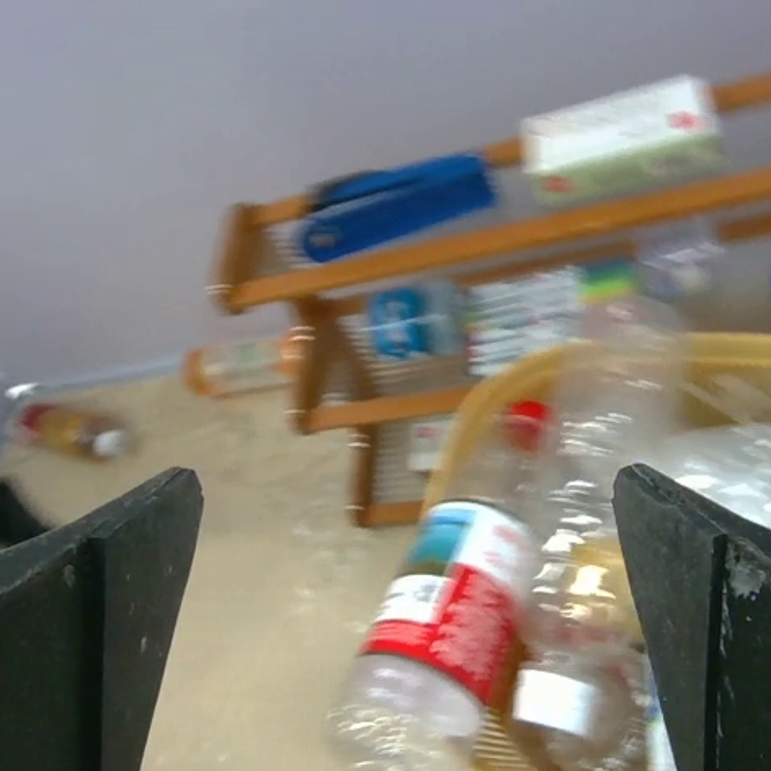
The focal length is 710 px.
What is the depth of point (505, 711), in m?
0.310
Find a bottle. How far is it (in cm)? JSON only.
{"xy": [441, 637], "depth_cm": 29.8}
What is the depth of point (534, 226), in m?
0.473
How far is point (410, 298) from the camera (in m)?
0.588
